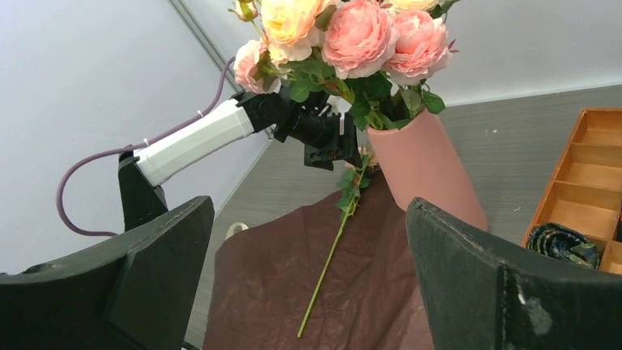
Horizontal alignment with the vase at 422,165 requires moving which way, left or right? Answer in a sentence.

For the vase at 422,165, it's right.

